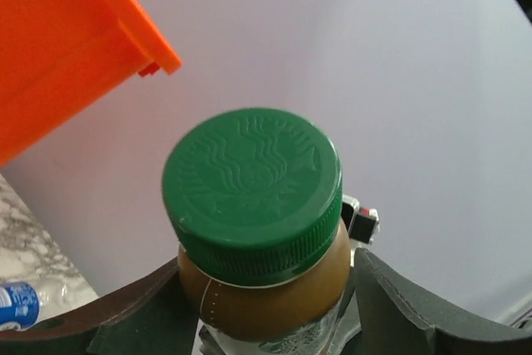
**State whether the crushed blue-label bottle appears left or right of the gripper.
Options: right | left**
left

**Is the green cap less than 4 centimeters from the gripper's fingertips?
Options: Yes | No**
No

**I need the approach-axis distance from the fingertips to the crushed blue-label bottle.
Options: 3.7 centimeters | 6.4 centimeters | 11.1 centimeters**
11.1 centimeters

